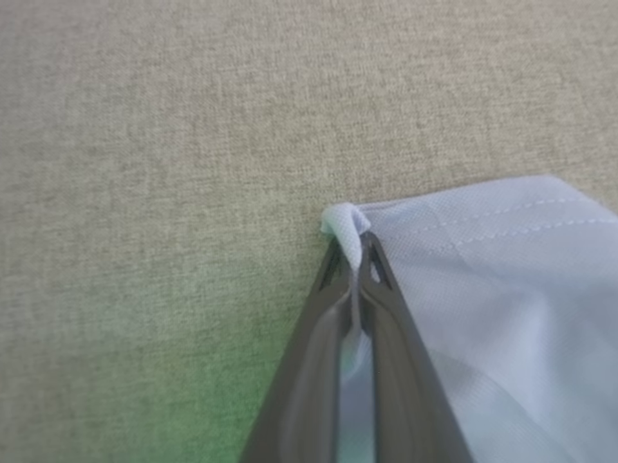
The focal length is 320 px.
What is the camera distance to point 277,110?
0.110 meters

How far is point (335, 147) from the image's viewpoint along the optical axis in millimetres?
114

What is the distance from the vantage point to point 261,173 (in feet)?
0.360

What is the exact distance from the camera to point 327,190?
115 millimetres

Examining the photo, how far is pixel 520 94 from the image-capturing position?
0.105m
